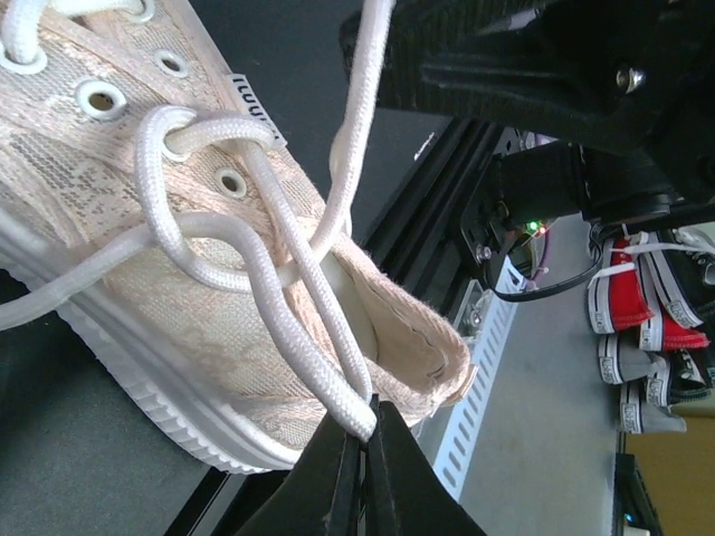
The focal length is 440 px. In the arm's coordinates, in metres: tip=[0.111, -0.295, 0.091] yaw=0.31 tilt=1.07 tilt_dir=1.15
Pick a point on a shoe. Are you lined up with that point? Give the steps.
Shoe: pixel (142, 153)
Spot straight below the gripper: (277, 417)
Gap right in the picture ≈ -0.046 m
Gap up in the picture ≈ 0.052 m
Picture right, in the arm's axes = (cos(yaw), sin(yaw)) = (cos(0.31), sin(0.31)) = (0.952, 0.305)
Picture up, in the arm's axes = (-sin(yaw), cos(yaw)) = (-0.305, 0.952)
Move = gap right · picture right + gap up · picture up = -0.046 · (0.952, 0.305) + 0.052 · (-0.305, 0.952) = (-0.060, 0.035) m
New position = tip + move = (0.111, -0.295) + (-0.060, 0.035) = (0.051, -0.260) m
Length of the move = √((-0.060)² + 0.035²) = 0.069 m
Lined up (within 0.02 m)? 0.069 ≥ 0.02, so no
